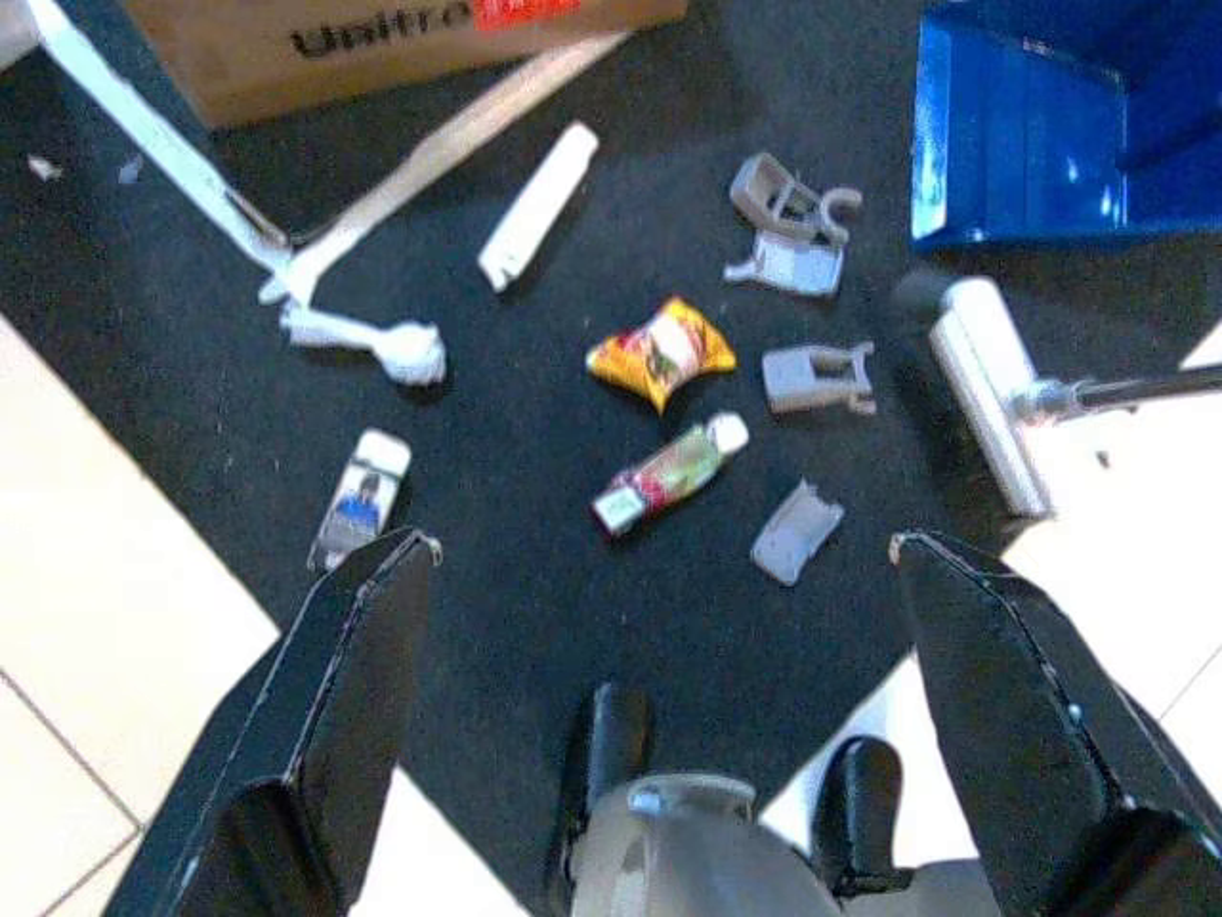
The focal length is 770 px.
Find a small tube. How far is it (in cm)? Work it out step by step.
Location: (669, 476)
Edges: (600, 519), (745, 427)
Span in pixels = sqrt((745 - 600)**2 + (519 - 427)**2) = 172 px
Real span ~ 15.9 cm
Distance = focal length * real span / span in pixels = 770 * 15.9 / 172 = 71.2 cm
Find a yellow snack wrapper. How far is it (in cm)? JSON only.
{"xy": [659, 352], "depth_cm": 67.2}
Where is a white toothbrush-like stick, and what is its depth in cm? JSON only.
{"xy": [537, 209], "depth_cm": 68.7}
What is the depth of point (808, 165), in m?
0.760
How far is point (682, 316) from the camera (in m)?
0.685
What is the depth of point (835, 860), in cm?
64.5
